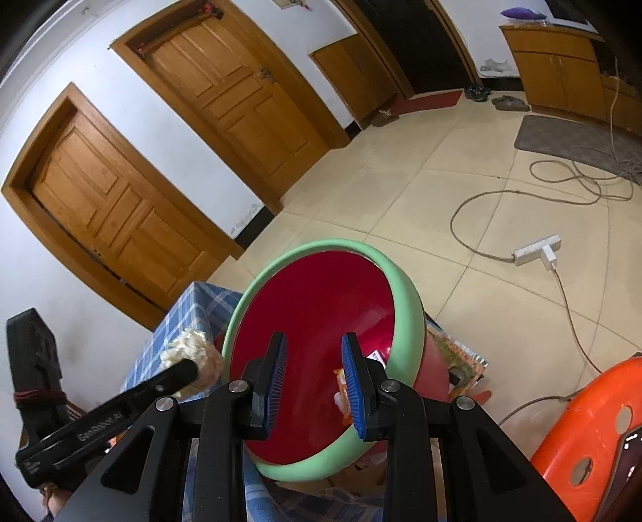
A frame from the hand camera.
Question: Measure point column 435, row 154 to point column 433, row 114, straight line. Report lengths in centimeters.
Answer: approximately 69.5 cm

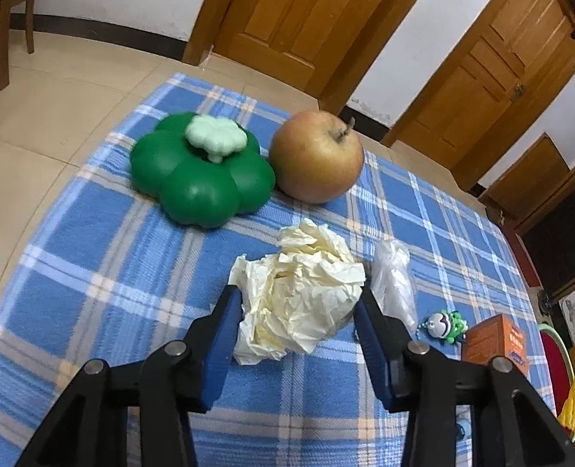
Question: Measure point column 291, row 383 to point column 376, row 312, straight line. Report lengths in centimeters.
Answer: approximately 6.9 cm

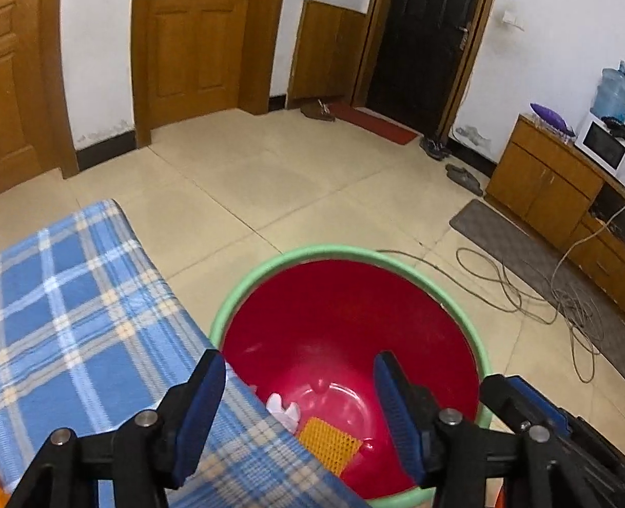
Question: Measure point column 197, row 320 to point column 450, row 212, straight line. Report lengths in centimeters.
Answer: approximately 131.3 cm

